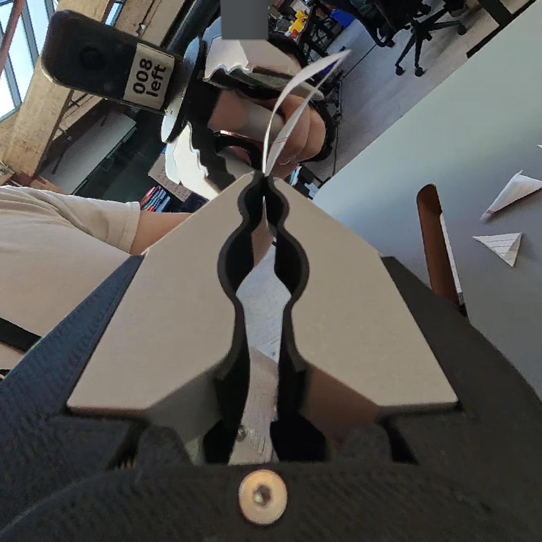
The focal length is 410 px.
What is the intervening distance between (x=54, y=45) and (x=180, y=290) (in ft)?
0.731

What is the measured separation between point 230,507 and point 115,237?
42.8 cm

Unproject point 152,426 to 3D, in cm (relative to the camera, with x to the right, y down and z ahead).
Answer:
(-1.8, 2.3, 6.7)

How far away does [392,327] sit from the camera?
80mm

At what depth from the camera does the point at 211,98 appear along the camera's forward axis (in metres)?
0.245

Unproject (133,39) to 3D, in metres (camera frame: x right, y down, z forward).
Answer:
(-0.090, -0.153, 0.246)

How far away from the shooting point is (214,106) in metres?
0.247

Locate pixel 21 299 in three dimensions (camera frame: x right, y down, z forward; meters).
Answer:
(-0.192, 0.018, 0.318)

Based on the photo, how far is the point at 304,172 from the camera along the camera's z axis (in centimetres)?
272.0

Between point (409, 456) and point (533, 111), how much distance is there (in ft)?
1.034

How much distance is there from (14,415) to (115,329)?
0.020 metres

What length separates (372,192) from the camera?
16.53 inches

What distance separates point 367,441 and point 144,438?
0.032 meters

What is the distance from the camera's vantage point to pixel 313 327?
80 mm

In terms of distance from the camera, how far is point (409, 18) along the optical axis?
110.41 inches

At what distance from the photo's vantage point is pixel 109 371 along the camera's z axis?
73 mm

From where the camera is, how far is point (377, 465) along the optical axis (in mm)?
58
